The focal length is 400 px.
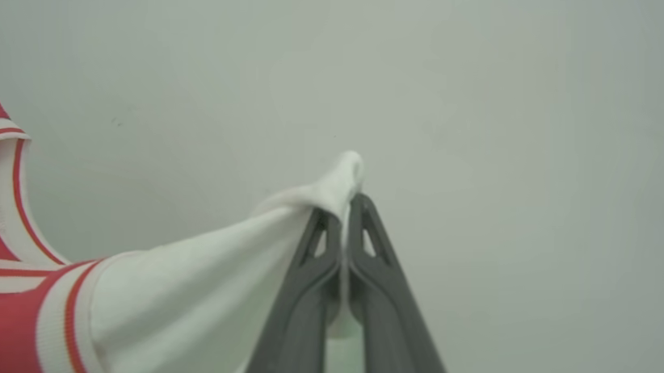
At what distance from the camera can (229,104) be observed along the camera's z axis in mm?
539

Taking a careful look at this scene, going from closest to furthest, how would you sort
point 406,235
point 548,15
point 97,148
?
point 548,15
point 406,235
point 97,148

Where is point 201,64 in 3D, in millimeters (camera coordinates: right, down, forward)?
(-177, -167, 538)

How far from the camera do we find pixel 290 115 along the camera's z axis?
52.0cm

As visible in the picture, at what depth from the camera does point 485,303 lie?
1.651 feet

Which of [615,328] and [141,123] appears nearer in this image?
[615,328]

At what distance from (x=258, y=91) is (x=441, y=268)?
0.333 meters

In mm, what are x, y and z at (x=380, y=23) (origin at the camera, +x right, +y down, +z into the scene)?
(58, -196, 469)

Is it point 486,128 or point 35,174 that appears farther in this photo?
point 35,174

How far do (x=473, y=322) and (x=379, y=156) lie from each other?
251 millimetres

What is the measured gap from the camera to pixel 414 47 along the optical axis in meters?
0.464

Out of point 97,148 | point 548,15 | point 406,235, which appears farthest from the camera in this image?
point 97,148

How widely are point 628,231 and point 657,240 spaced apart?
1.34 inches

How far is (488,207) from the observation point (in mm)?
479

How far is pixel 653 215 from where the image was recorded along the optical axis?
433 mm

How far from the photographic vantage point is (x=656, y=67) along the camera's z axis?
0.399 m

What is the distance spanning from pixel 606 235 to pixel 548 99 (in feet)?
0.572

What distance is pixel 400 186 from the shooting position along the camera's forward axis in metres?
0.501

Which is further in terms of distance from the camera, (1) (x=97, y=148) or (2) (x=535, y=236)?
(1) (x=97, y=148)

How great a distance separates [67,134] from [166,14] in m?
0.258

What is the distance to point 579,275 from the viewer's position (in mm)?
467

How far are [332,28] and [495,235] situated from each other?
32.5cm

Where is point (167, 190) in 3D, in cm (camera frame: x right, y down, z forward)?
(-24.4, 0.5, 59.1)
